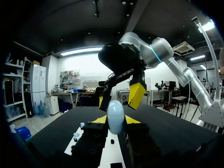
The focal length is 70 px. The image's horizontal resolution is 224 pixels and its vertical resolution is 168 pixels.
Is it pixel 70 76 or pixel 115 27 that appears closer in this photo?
pixel 115 27

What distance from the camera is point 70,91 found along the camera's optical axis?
7.968 feet

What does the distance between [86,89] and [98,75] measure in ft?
2.481

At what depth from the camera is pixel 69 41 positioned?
239.1 centimetres

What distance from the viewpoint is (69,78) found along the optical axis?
2.842 m

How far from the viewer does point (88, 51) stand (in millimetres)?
2854

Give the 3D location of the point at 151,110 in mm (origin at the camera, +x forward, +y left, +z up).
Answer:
(478, -251, -162)

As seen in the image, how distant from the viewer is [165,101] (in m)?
2.946

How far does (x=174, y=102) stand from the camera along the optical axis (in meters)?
2.820

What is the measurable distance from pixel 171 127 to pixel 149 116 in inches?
6.76

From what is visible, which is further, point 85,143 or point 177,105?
point 177,105

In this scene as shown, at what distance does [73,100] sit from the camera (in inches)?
106.07

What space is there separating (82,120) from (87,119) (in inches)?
1.09

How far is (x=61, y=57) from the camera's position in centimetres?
277.1

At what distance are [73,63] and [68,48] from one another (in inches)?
30.86

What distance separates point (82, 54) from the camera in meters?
2.956

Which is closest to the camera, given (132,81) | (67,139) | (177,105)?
(132,81)

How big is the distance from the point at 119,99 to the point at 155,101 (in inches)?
79.70

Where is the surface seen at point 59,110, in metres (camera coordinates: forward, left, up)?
(2.133, 2.217, -0.879)

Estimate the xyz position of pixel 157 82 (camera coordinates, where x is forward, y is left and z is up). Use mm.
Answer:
(3275, -1990, 283)

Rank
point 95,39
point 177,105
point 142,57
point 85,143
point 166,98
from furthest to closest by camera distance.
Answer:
point 166,98, point 95,39, point 177,105, point 142,57, point 85,143

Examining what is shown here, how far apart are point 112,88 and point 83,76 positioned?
136.2 centimetres

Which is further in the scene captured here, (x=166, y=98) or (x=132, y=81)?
(x=166, y=98)
